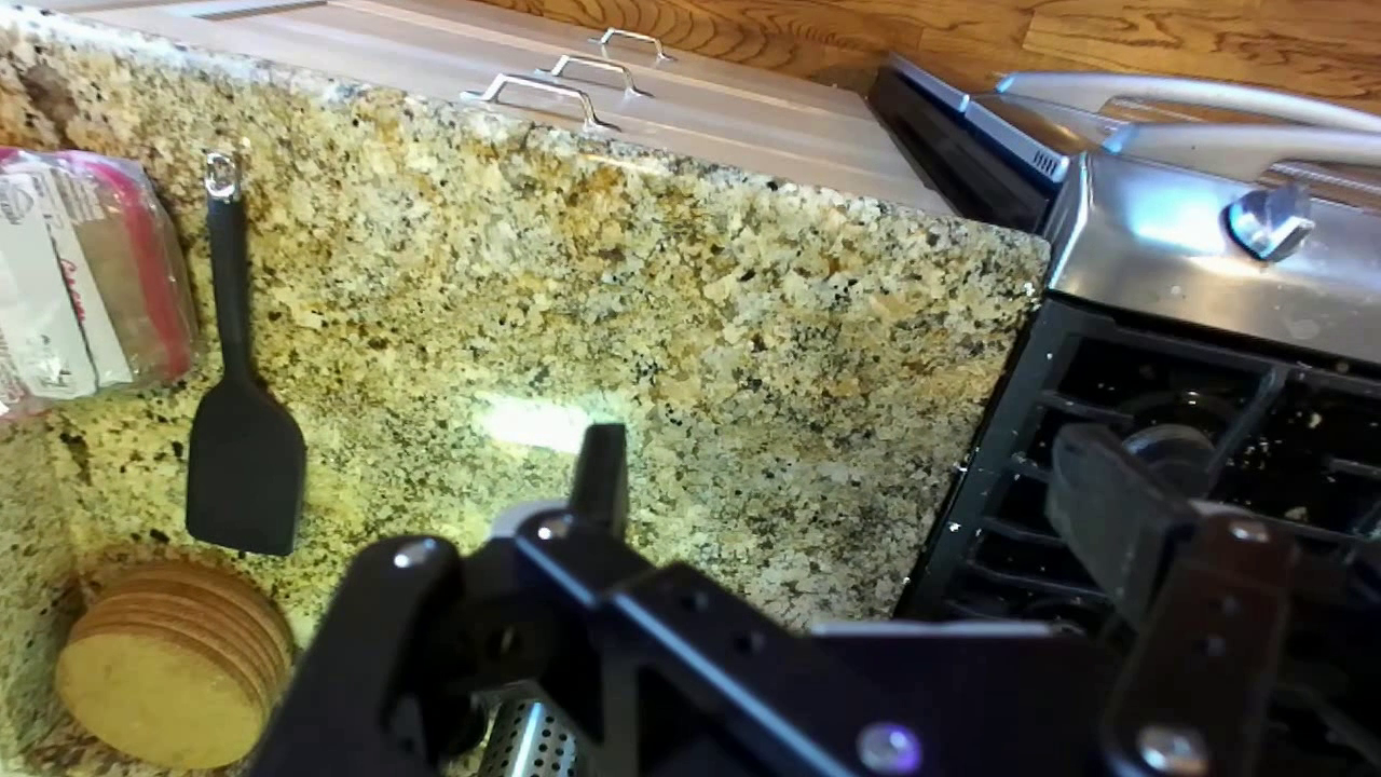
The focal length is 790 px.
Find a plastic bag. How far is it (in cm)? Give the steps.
Location: (98, 319)
Opposite edges: (98, 155), (98, 391)
Size in the image = 391 - 155 = 236 px
Physical size: about 16.5 cm
Distance = focal length * physical size / size in the image = 790 * 16.5 / 236 = 55.2 cm
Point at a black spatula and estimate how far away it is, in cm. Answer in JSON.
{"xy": [246, 449], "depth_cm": 65.8}
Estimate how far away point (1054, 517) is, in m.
0.160
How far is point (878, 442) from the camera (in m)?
0.632
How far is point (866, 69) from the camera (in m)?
1.398
